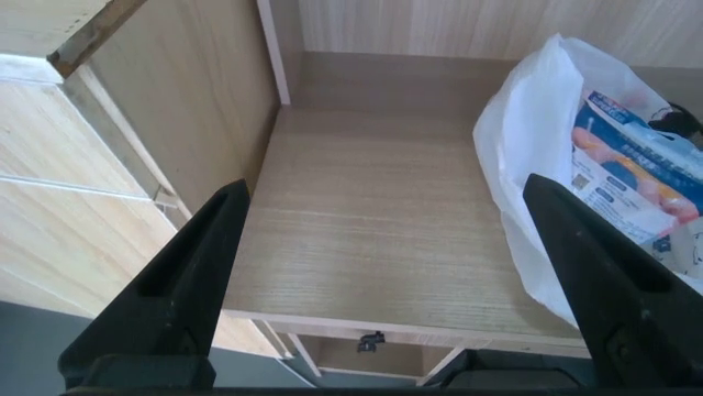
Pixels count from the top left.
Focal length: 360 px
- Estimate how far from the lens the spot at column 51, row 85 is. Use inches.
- 8 in.
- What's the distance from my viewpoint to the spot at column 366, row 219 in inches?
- 17 in.
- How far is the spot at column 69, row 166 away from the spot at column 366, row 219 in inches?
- 11 in.
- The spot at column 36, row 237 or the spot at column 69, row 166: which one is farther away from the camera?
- The spot at column 36, row 237.
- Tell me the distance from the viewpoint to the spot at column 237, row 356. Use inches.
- 38 in.
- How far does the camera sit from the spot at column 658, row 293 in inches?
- 3 in.
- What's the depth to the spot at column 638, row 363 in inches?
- 3 in.
